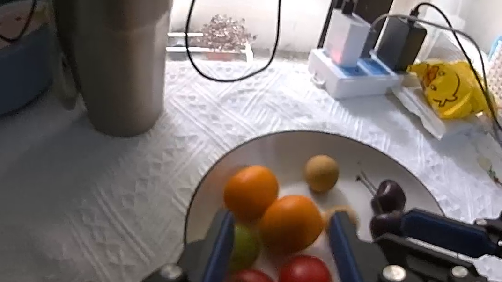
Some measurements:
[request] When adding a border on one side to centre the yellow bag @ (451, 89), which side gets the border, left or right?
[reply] Right
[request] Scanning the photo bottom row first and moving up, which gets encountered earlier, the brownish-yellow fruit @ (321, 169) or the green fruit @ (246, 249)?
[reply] The green fruit
